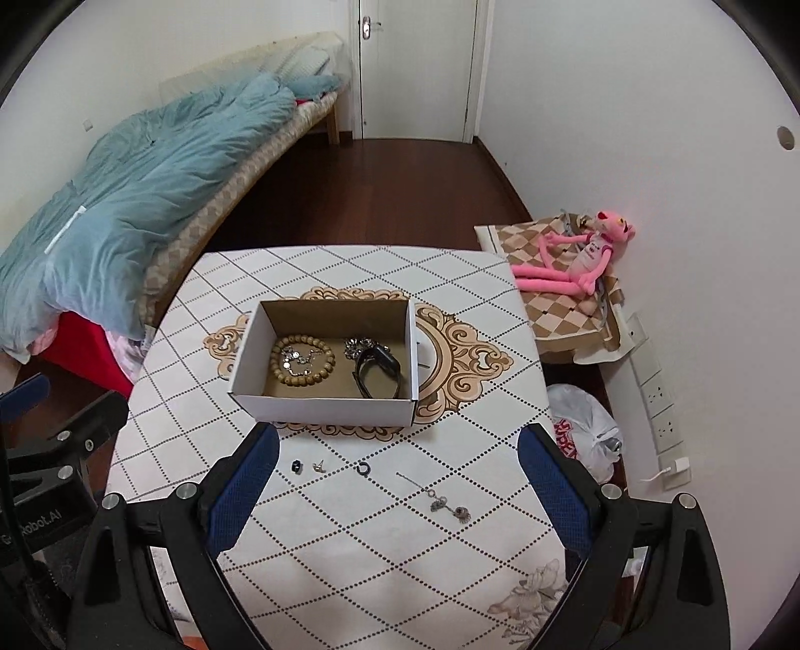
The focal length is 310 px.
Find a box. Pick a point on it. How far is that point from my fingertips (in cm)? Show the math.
Where the fingertips would meet: at (400, 425), depth ≈ 12.9 cm
Box: at (334, 400), depth ≈ 26.4 cm
Forward = object depth − fingertip depth = 26.4 − 12.9 = 13.5 cm
Right of the fingertips ≈ -5.6 cm
Down from the fingertips ≈ 1.7 cm
Distance = √(forward² + right² + down²) = √(13.5² + (-5.6)² + 1.7²) = 14.7 cm
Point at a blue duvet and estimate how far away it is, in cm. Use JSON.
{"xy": [159, 165], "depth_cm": 52.5}
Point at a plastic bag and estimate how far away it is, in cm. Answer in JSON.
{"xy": [587, 434], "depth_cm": 57.7}
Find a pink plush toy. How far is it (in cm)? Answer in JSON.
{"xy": [612, 231], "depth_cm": 61.2}
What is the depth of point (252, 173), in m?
0.800
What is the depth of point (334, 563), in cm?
23.5
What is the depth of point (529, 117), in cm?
107.9
